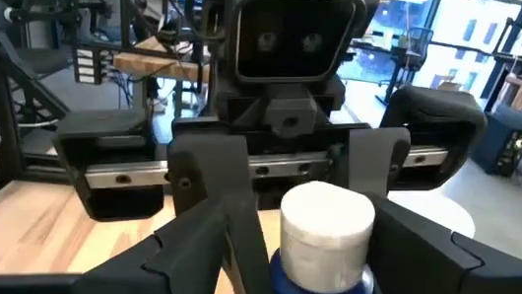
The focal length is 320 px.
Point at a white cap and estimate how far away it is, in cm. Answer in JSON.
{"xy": [328, 212], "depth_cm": 8.6}
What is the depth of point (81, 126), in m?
0.117
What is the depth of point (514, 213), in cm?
241.1
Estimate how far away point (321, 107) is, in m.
0.147
